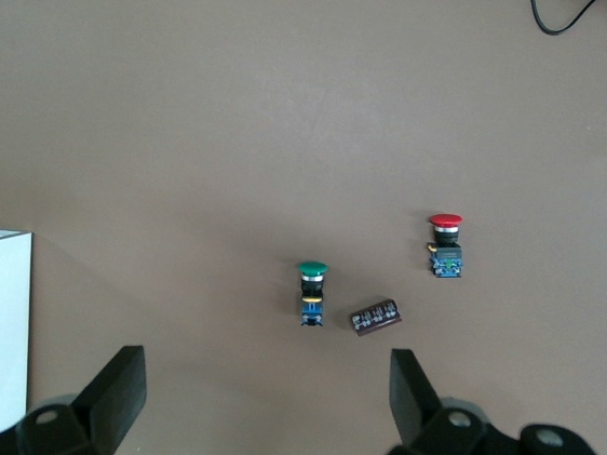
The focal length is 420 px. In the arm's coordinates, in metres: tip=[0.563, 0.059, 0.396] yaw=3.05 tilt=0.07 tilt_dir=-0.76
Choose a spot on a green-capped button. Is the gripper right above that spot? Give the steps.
Green-capped button: at (312, 269)
Where the gripper would land: (304, 228)
Gap right in the picture: about 0.011 m
Gap up in the picture: about -0.050 m
Picture right, in the arm's axes = (cos(yaw), sin(yaw)) = (cos(3.05), sin(3.05)) = (-0.996, 0.091)
Picture up, in the arm's axes = (-sin(yaw), cos(yaw)) = (-0.091, -0.996)
Move = gap right * picture right + gap up * picture up = 0.011 * (-0.996, 0.091) + (-0.050) * (-0.091, -0.996) = (-0.006, 0.051) m
New position = tip + move = (0.563, 0.059) + (-0.006, 0.051) = (0.557, 0.110) m
Distance to move = sqrt((-0.006)^2 + 0.051^2) = 0.051 m
Lined up (within 0.02 m)? 0.051 >= 0.02, so no
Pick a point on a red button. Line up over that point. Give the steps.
Red button: at (442, 221)
Where the gripper would land: (304, 228)
Gap right in the picture: about 0.177 m
Gap up in the picture: about 0.011 m
Picture right, in the arm's axes = (cos(yaw), sin(yaw)) = (cos(3.05), sin(3.05)) = (-0.996, 0.091)
Picture up, in the arm's axes = (-sin(yaw), cos(yaw)) = (-0.091, -0.996)
Move = gap right * picture right + gap up * picture up = 0.177 * (-0.996, 0.091) + 0.011 * (-0.091, -0.996) = (-0.177, 0.005) m
New position = tip + move = (0.563, 0.059) + (-0.177, 0.005) = (0.386, 0.064) m
Distance to move = sqrt((-0.177)^2 + 0.005^2) = 0.177 m
Lined up to begin with (within 0.02 m)? 0.177 >= 0.02, so no
